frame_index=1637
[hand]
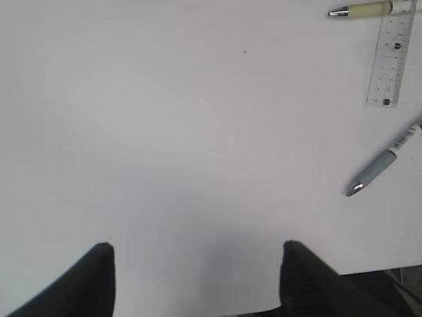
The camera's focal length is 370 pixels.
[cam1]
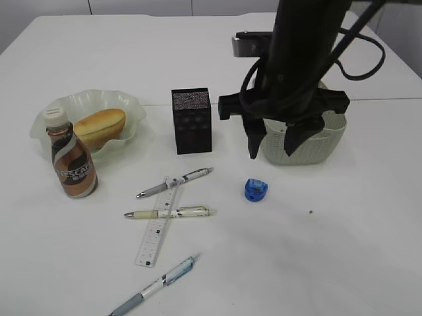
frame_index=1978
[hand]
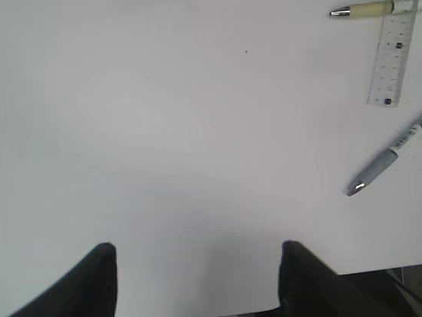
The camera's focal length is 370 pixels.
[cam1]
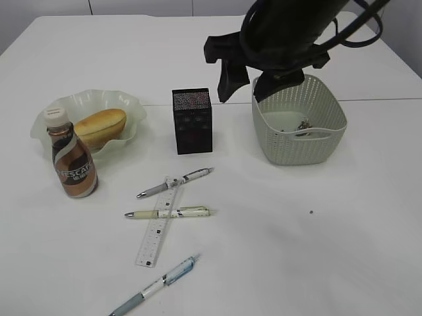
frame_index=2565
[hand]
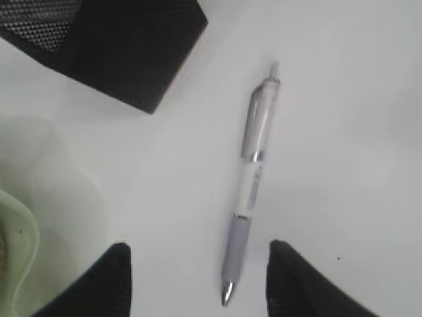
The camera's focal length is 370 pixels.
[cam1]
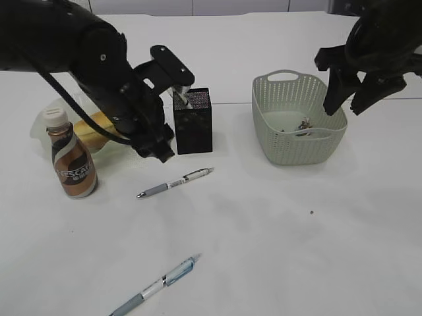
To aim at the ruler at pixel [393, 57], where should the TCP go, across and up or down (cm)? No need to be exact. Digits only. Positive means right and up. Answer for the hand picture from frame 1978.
(+18, +5)
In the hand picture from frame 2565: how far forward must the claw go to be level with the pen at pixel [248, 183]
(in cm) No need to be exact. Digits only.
10
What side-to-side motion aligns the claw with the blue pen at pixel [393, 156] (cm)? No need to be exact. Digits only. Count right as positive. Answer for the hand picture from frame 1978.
+18
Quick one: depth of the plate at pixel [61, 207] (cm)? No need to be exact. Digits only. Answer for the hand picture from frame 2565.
27
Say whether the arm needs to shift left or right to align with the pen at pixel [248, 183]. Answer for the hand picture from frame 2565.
right
